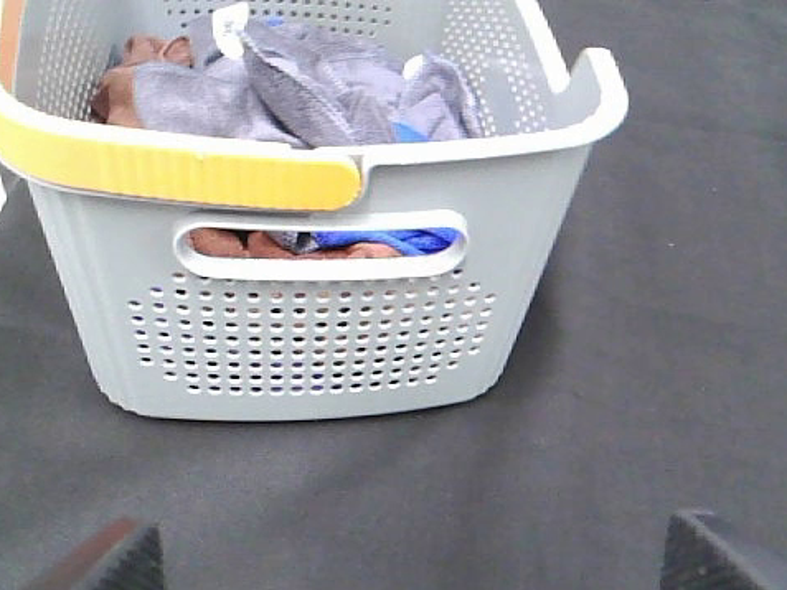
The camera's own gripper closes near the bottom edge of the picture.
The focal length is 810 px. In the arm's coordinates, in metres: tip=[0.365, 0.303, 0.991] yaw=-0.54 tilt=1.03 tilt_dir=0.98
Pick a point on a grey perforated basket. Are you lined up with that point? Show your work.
Grey perforated basket: at (334, 330)
Where the gripper would land if lowered straight down: below the image
Gap right in the image ≈ -0.016 m
Gap up in the image ≈ 0.198 m
Image right, in the arm's axes = (cos(yaw), sin(yaw)) = (cos(-0.54), sin(-0.54)) = (0.858, -0.514)
Image up, in the arm's axes = (-sin(yaw), cos(yaw)) = (0.514, 0.858)
Move = gap right × image right + gap up × image up = -0.016 × (0.858, -0.514) + 0.198 × (0.514, 0.858) = (0.088, 0.178) m
New position = tip + move = (0.365, 0.303) + (0.088, 0.178) = (0.453, 0.481) m
Distance to move = √(0.088² + 0.178²) = 0.199 m
Lined up (within 0.02 m)? 0.199 ≥ 0.02, so no
